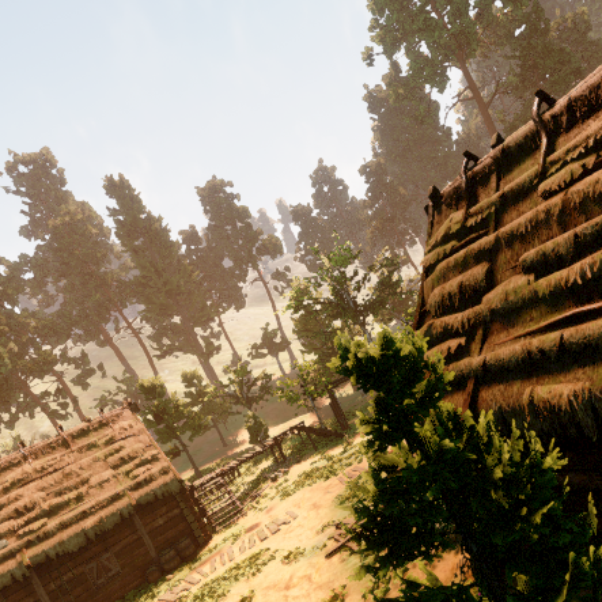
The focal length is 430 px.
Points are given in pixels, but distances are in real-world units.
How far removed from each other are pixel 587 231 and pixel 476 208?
3.17m

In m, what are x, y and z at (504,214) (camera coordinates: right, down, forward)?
(4.12, -1.71, 8.56)

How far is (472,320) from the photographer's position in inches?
307

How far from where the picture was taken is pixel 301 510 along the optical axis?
17.4 m

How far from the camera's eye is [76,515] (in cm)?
1861

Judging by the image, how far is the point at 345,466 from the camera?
2047cm

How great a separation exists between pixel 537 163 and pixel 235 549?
1714cm

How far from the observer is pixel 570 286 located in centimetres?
607

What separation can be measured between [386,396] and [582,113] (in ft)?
21.5

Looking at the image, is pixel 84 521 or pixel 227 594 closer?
pixel 227 594

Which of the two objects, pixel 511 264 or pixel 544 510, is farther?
pixel 511 264

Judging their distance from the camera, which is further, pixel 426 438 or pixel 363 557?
pixel 363 557

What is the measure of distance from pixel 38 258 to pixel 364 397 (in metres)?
46.9

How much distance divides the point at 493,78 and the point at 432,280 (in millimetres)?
79303

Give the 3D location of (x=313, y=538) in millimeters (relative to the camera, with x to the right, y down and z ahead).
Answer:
(460, 8319, 14326)

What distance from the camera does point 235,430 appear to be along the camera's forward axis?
48.6 meters

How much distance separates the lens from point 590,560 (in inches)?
151

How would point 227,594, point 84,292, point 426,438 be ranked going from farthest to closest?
point 84,292 > point 227,594 > point 426,438

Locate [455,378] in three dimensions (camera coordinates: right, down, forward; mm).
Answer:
(2815, 1404, 7459)

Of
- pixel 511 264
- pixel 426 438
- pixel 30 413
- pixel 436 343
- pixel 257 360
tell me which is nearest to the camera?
pixel 426 438

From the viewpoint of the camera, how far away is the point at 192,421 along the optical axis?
3442 centimetres

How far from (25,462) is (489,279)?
22676 mm

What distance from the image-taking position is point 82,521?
60.7ft
